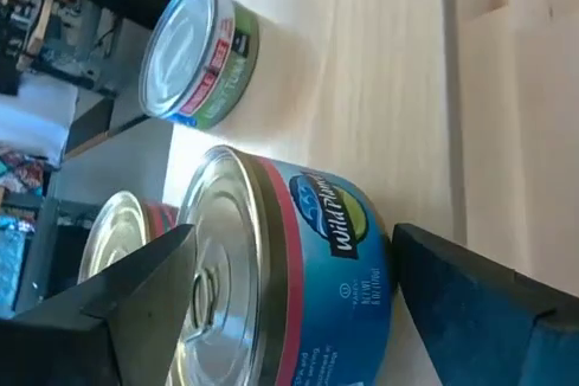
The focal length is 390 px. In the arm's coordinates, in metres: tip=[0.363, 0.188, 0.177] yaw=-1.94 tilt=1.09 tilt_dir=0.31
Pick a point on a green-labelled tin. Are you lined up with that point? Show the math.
Green-labelled tin: pixel (199, 60)
Where the gripper would land, going straight down: (299, 242)
Error right in the image ≈ -0.071 m
Error up in the image ≈ 0.112 m
Image right, in the arm's axes = (cos(yaw), sin(yaw)) = (cos(-1.94), sin(-1.94)) = (-0.361, -0.933)
Image up, in the arm's axes = (-sin(yaw), cos(yaw)) = (0.933, -0.361)
Move = error right × image right + error up × image up = -0.071 × (-0.361, -0.933) + 0.112 × (0.933, -0.361) = (0.130, 0.026) m
New position = tip + move = (0.363, 0.188) + (0.130, 0.026) = (0.493, 0.214) m
Length of the move = √(0.130² + 0.026²) = 0.133 m
Lined up (within 0.02 m)? 0.133 ≥ 0.02, so no
